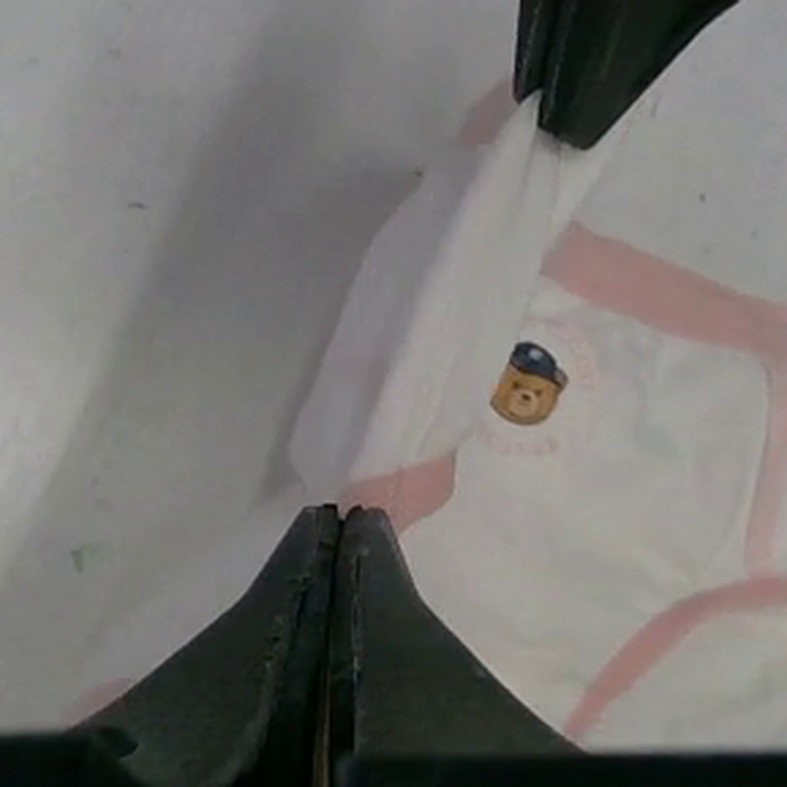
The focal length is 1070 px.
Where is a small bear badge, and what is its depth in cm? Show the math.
Position in the image: (532, 382)
Edge pixels: (514, 423), (546, 351)
Size in the image = sqrt((546 - 514)**2 + (423 - 351)**2) = 79 px
Physical size ~ 2.2 cm
Depth = focal length * physical size / size in the image = 1070 * 2.2 / 79 = 29.8 cm
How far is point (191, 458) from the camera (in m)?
0.26
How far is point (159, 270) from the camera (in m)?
0.26
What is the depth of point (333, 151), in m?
0.28
